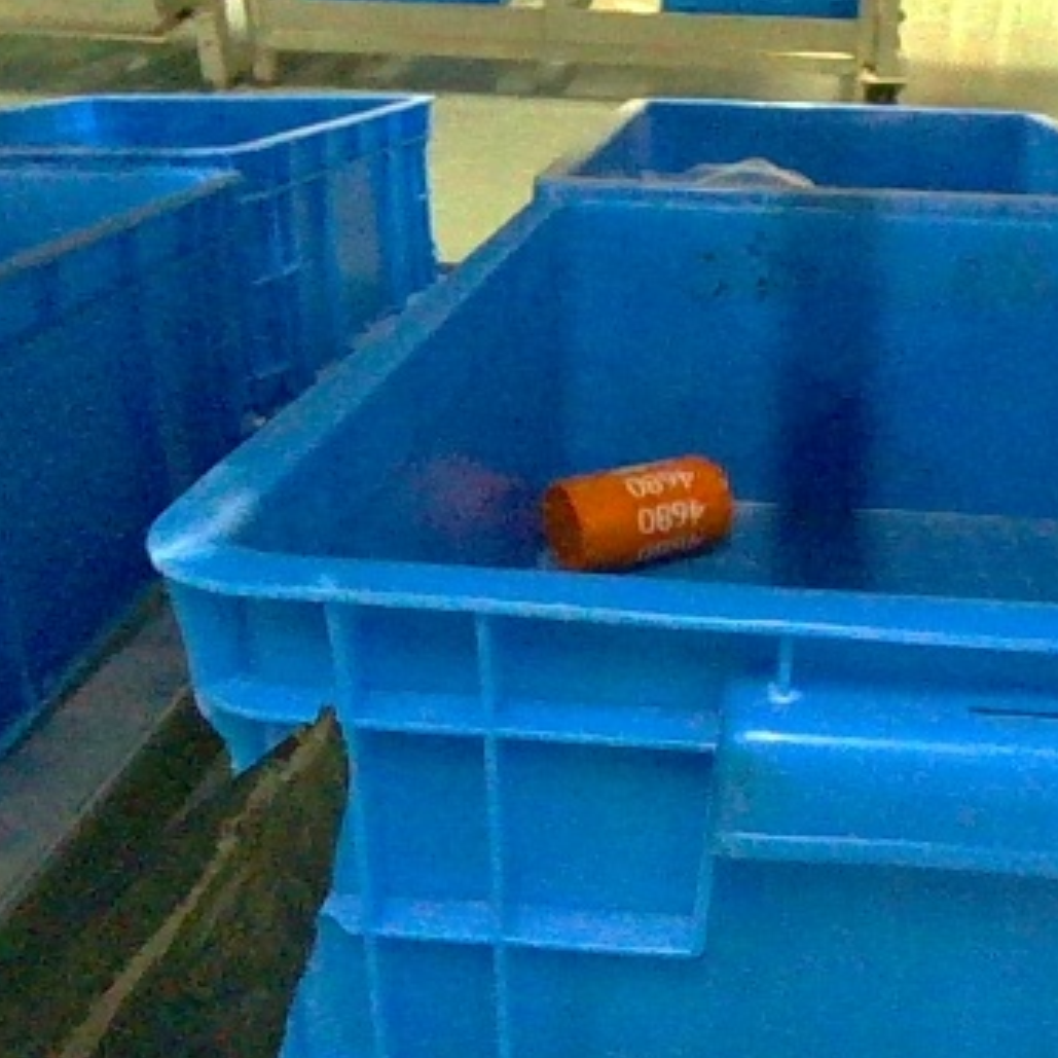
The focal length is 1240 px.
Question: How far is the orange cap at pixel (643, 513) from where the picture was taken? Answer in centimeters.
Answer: 56.8 centimeters

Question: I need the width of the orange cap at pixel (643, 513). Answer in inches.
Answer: 1.7 inches

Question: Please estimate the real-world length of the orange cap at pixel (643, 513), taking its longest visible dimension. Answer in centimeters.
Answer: 8.8 centimeters

